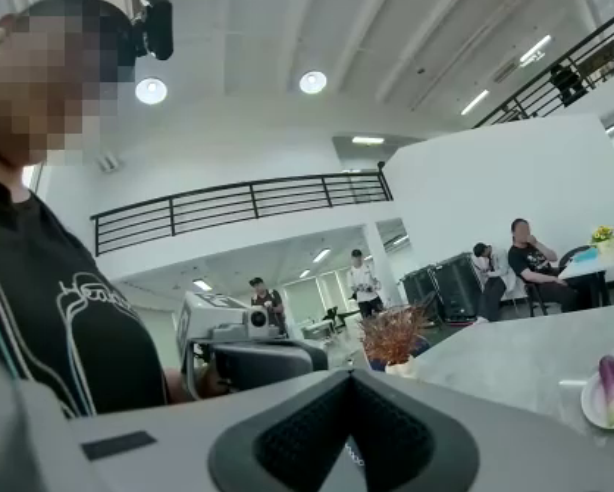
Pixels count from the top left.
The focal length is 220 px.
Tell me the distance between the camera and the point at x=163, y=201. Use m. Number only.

4.20

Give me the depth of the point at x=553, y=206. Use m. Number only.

1.80

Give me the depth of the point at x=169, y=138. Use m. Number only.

4.60

